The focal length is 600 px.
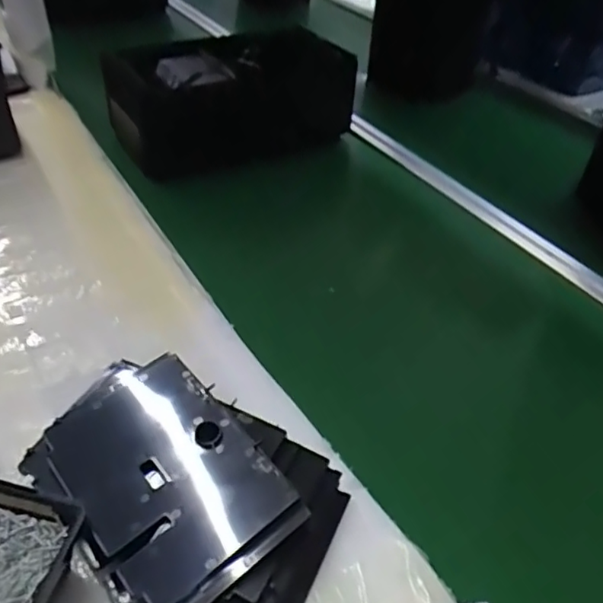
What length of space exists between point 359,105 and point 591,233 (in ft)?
1.756

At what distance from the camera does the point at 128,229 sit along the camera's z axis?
0.799 metres

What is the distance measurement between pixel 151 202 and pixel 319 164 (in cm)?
30.0

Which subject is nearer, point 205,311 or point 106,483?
point 106,483

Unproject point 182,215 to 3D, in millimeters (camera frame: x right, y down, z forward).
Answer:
(-203, -146, 1013)

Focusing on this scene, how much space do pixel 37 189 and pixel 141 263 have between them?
216mm

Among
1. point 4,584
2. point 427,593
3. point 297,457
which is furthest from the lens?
point 297,457

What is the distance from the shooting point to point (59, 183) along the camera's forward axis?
0.846m

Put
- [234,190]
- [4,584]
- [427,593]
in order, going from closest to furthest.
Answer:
1. [4,584]
2. [427,593]
3. [234,190]

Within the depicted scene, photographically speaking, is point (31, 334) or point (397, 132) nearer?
point (31, 334)

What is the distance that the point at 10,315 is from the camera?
2.115 feet

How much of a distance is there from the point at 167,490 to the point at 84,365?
232 millimetres

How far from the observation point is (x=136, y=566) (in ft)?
1.318

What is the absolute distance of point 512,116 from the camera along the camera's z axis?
1.375 metres

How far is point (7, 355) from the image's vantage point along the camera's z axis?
595 millimetres

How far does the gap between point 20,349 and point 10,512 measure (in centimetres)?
22.7

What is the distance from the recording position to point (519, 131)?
1.401 metres

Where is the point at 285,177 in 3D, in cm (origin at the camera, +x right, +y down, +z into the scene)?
(-2.7, -21.7, 104.5)

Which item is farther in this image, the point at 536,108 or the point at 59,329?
the point at 536,108

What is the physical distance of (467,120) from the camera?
4.432ft

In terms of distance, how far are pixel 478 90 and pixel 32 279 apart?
103.4 centimetres

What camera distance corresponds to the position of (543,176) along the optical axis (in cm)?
148.1

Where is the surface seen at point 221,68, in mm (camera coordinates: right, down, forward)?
(-111, -322, 822)
